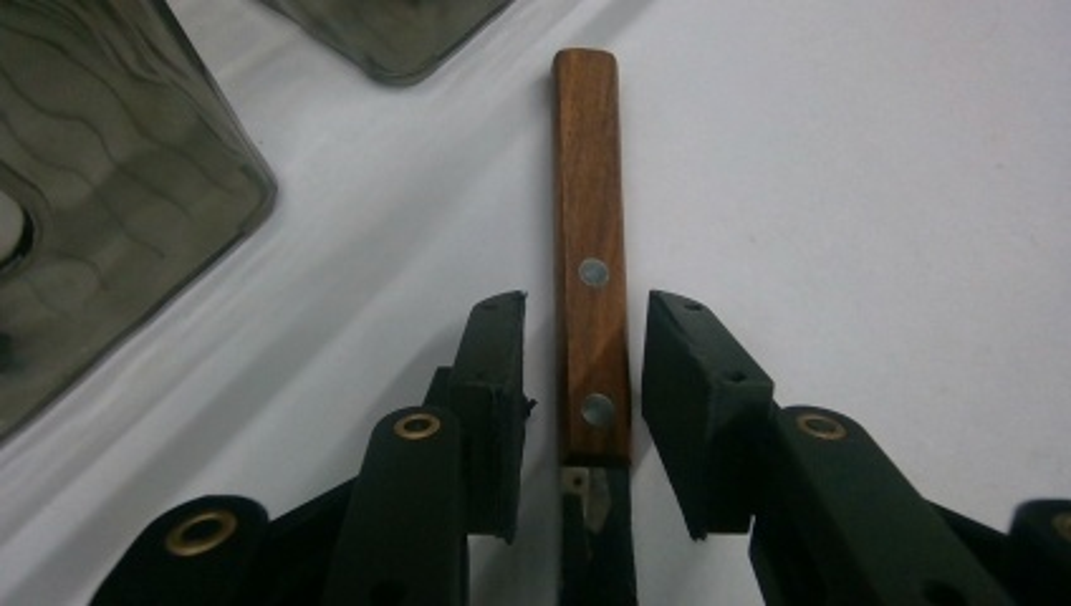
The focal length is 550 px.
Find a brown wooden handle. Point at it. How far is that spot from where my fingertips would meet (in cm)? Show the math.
Where the fingertips would meet: pixel (585, 334), depth ≈ 11.2 cm
Brown wooden handle: pixel (589, 225), depth ≈ 9.9 cm
Forward = object depth − fingertip depth = 9.9 − 11.2 = -1.3 cm
Right of the fingertips ≈ 0.0 cm
Down from the fingertips ≈ -2.0 cm
Distance = √(forward² + right² + down²) = √((-1.3)² + 0.0² + (-2.0)²) = 2.4 cm
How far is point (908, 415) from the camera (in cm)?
11.0
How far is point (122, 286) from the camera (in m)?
0.101
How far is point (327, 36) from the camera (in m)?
0.137
